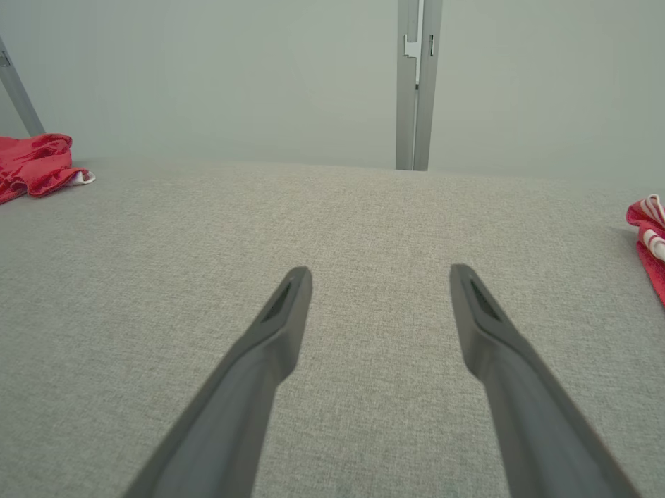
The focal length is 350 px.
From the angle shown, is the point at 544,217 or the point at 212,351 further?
the point at 544,217

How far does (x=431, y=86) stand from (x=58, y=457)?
2.186 ft

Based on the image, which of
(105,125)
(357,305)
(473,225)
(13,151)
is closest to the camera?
(357,305)

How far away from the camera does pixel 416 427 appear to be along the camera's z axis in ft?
0.573

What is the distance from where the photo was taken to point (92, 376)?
22.0 centimetres

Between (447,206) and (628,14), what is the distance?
0.472 m

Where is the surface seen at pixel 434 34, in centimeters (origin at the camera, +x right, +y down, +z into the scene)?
(17.1, -36.0, 56.1)

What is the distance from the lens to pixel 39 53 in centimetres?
78.5

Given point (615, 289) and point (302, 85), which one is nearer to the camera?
point (615, 289)

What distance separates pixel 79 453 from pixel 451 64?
0.670m

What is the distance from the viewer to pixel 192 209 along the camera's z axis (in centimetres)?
36.9

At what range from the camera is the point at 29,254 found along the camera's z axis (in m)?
0.328

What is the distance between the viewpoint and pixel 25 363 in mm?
232

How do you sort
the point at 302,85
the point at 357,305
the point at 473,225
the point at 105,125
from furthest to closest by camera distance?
the point at 105,125
the point at 302,85
the point at 473,225
the point at 357,305

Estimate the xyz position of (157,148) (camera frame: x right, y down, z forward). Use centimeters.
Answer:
(-41.0, -23.7, 84.9)

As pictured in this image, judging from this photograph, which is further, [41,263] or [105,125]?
[105,125]

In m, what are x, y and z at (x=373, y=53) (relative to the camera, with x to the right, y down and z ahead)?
(0.072, -0.346, 0.604)

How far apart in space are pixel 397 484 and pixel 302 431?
54 mm

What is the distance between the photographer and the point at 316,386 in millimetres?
200

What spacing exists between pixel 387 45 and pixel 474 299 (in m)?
0.623

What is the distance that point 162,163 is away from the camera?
0.497 metres

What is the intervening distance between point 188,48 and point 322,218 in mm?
574

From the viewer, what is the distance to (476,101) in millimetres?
600
